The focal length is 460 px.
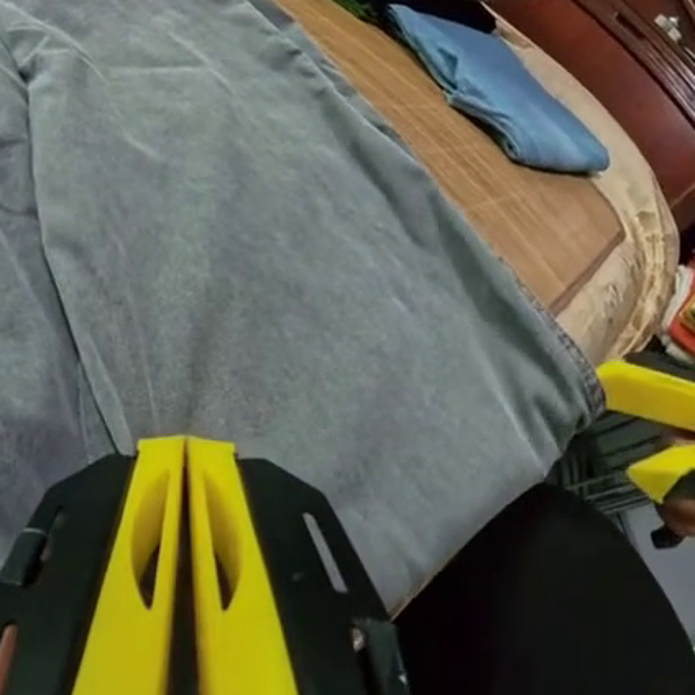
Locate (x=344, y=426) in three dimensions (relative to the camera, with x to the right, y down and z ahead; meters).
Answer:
(-0.001, 0.049, 0.295)

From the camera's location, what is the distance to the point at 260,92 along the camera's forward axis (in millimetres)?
426

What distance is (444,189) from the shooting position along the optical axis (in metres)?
0.575

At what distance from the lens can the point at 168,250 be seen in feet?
0.930

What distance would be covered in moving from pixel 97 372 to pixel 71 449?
0.150ft

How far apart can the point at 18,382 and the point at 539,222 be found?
28.39 inches

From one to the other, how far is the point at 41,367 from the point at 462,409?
288mm

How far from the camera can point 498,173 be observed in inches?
28.50

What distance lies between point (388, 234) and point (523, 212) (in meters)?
0.371

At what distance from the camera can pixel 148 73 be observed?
0.363 metres

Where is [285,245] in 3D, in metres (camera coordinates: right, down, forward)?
(-0.042, -0.074, 0.340)

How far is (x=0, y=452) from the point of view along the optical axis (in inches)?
6.82

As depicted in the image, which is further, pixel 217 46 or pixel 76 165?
pixel 217 46

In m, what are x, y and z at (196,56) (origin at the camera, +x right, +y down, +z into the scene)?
(-0.121, -0.292, 0.405)

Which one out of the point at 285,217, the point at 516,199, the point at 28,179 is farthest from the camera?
the point at 516,199

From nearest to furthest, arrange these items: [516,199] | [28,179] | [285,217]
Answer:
1. [28,179]
2. [285,217]
3. [516,199]

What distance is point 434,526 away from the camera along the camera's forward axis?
0.290m

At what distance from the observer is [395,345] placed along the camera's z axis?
35.1cm

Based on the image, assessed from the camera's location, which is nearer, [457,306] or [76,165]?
[76,165]

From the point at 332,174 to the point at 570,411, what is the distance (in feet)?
0.953

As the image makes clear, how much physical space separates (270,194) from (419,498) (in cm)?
24.6

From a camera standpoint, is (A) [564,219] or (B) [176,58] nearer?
(B) [176,58]

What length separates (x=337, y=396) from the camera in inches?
11.92
